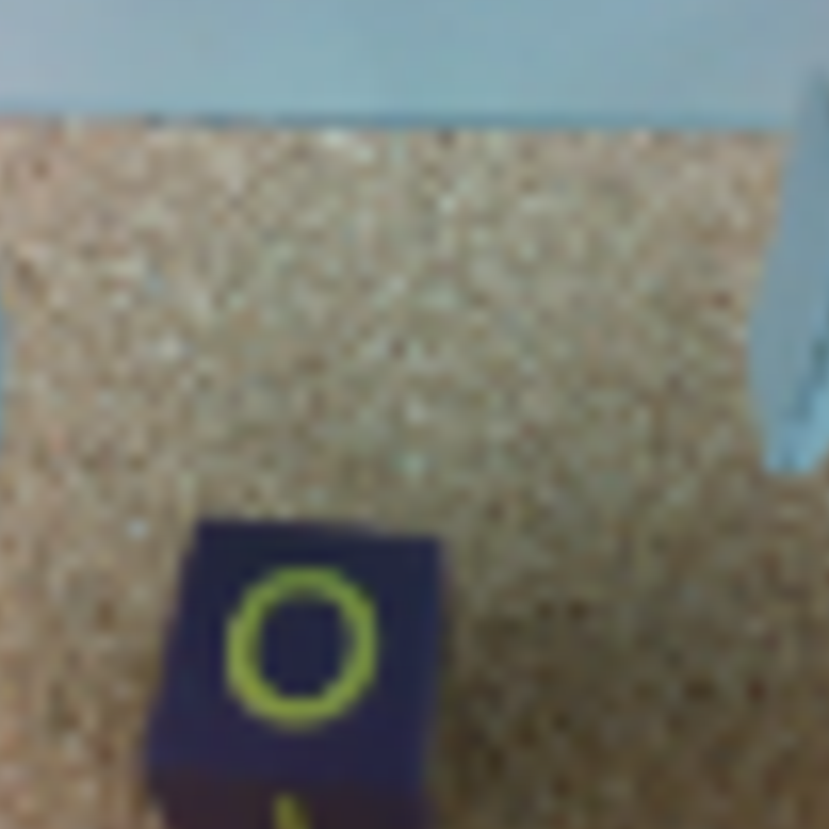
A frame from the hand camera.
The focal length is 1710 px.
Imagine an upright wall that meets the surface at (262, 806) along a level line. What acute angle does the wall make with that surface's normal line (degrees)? 90
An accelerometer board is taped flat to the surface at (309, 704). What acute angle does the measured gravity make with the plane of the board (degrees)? 87
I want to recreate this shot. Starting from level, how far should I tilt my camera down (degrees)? 58
